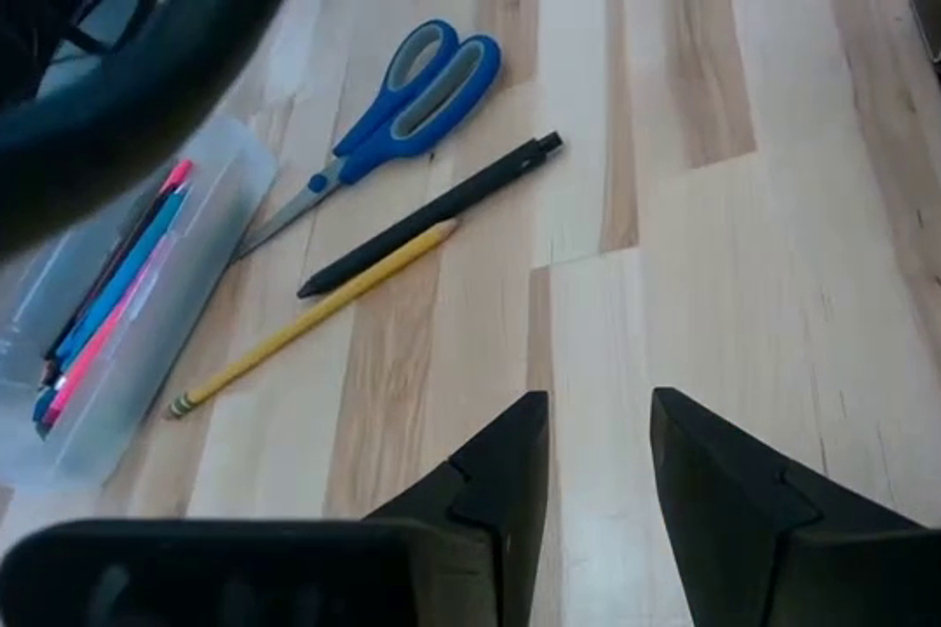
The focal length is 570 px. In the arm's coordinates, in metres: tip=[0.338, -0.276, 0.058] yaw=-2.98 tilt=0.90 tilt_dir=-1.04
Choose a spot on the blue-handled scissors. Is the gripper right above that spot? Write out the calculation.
Blue-handled scissors: pixel (440, 72)
Spot straight below the gripper: (682, 479)
Error right in the image ≈ -0.097 m
Error up in the image ≈ 0.203 m
Image right, in the arm's axes = (cos(yaw), sin(yaw)) = (cos(-2.98), sin(-2.98)) = (-0.987, -0.161)
Image up, in the arm's axes = (-sin(yaw), cos(yaw)) = (0.161, -0.987)
Move = error right × image right + error up × image up = -0.097 × (-0.987, -0.161) + 0.203 × (0.161, -0.987) = (0.128, -0.185) m
Target = tip + move = (0.338, -0.276) + (0.128, -0.185) = (0.466, -0.461) m
Length of the move = √(0.128² + (-0.185)²) = 0.225 m
Lined up (within 0.02 m)? 0.225 ≥ 0.02, so no
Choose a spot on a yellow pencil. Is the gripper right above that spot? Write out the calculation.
Yellow pencil: pixel (436, 234)
Spot straight below the gripper: (682, 479)
Error right in the image ≈ -0.094 m
Error up in the image ≈ 0.109 m
Image right, in the arm's axes = (cos(yaw), sin(yaw)) = (cos(-2.98), sin(-2.98)) = (-0.987, -0.161)
Image up, in the arm's axes = (-sin(yaw), cos(yaw)) = (0.161, -0.987)
Move = error right × image right + error up × image up = -0.094 × (-0.987, -0.161) + 0.109 × (0.161, -0.987) = (0.110, -0.092) m
Target = tip + move = (0.338, -0.276) + (0.110, -0.092) = (0.448, -0.368) m
Length of the move = √(0.110² + (-0.092)²) = 0.143 m
Lined up (within 0.02 m)? 0.143 ≥ 0.02, so no
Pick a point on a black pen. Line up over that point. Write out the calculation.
Black pen: pixel (530, 155)
Spot straight below the gripper: (682, 479)
Error right in the image ≈ -0.047 m
Error up in the image ≈ 0.133 m
Image right, in the arm's axes = (cos(yaw), sin(yaw)) = (cos(-2.98), sin(-2.98)) = (-0.987, -0.161)
Image up, in the arm's axes = (-sin(yaw), cos(yaw)) = (0.161, -0.987)
Move = error right × image right + error up × image up = -0.047 × (-0.987, -0.161) + 0.133 × (0.161, -0.987) = (0.068, -0.124) m
Target = tip + move = (0.338, -0.276) + (0.068, -0.124) = (0.406, -0.400) m
Length of the move = √(0.068² + (-0.124)²) = 0.141 m
Lined up to begin with (within 0.02 m)? 0.141 ≥ 0.02, so no
